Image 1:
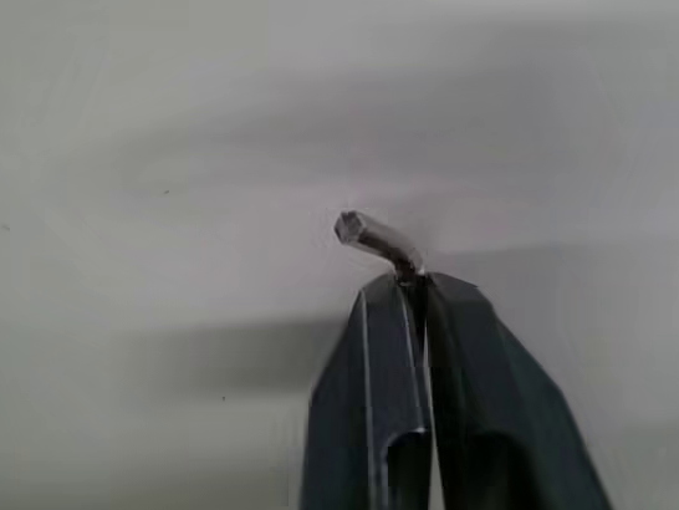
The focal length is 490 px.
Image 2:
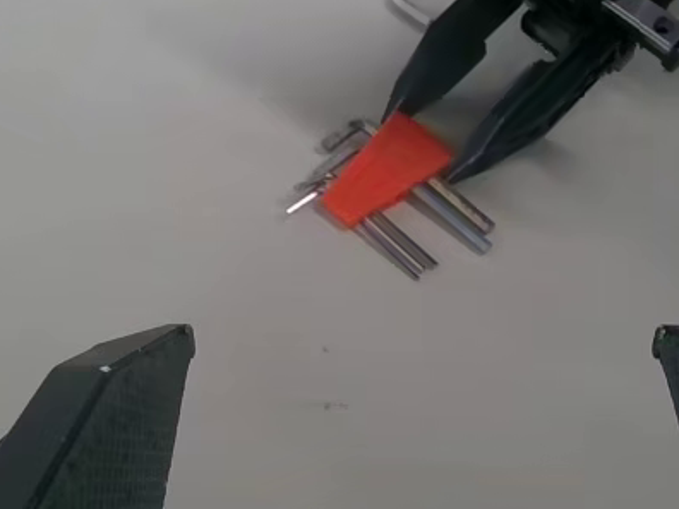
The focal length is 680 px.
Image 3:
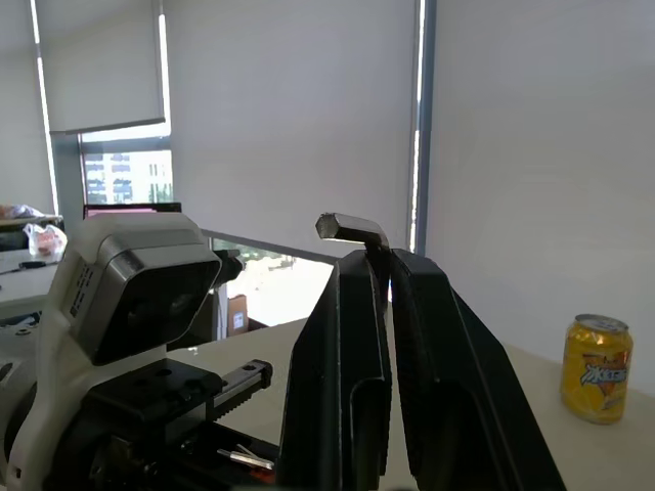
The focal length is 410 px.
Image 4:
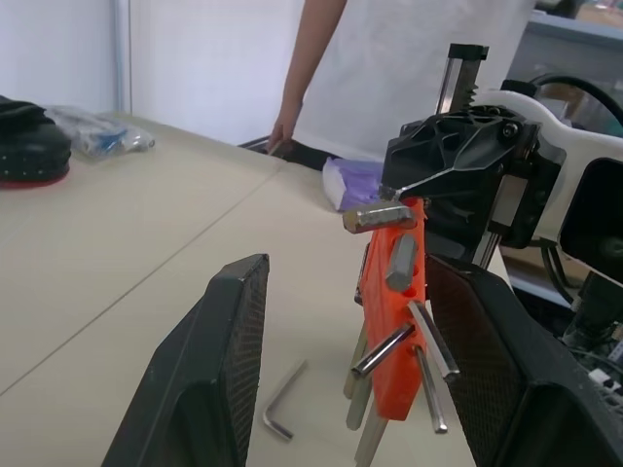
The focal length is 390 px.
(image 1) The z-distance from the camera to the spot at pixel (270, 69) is 10.3 centimeters.
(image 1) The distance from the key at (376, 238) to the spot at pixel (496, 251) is 2.6 centimeters.
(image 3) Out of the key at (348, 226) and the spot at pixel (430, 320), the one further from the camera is the key at (348, 226).
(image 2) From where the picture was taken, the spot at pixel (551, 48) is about 24.5 centimeters away.
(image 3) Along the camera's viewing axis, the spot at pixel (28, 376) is 14.7 centimeters out.
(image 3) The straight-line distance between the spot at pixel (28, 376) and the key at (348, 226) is 13.6 centimeters.
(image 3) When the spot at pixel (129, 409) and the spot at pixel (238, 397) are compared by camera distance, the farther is the spot at pixel (238, 397).
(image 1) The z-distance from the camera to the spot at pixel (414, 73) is 10.9 centimeters.
